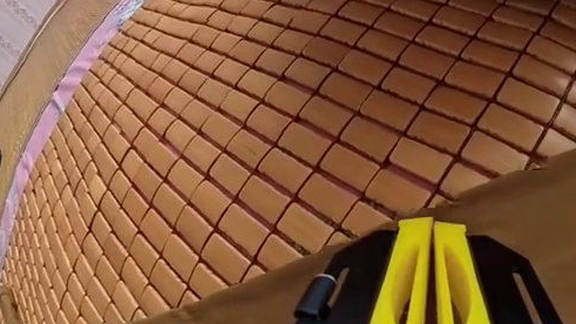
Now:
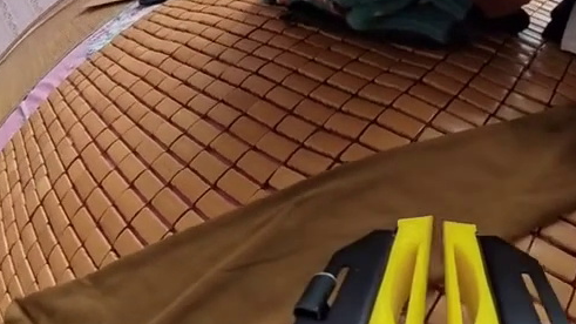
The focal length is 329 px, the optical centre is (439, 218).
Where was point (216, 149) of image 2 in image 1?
[309, 120]
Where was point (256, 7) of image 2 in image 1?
out of view
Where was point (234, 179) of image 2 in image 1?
[341, 157]
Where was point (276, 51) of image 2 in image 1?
out of view
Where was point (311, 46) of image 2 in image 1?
out of view
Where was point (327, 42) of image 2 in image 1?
out of view
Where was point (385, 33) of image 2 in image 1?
out of view
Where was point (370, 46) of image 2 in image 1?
out of view
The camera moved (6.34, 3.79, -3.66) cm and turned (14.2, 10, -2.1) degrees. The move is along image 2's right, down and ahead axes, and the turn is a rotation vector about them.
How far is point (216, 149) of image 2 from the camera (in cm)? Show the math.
Same point in image 1: (309, 120)
Lens distortion: too large to triangulate
Depth by eye ≈ 23.3 cm
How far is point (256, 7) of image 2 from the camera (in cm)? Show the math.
Same point in image 1: out of view, so can't triangulate
Depth by eye ≈ 35.0 cm
